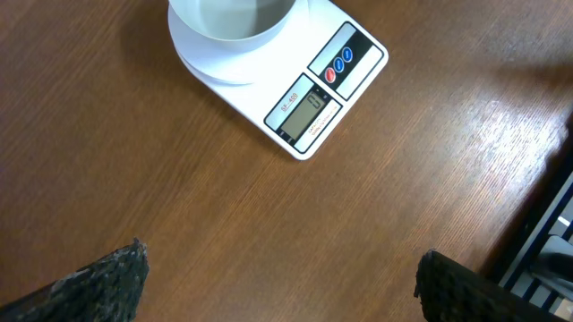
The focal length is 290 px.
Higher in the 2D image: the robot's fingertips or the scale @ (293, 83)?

the scale @ (293, 83)

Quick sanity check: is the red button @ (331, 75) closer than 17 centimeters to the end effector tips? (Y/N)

N

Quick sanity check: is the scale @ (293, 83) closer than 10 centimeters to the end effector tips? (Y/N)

N

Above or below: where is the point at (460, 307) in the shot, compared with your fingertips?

below

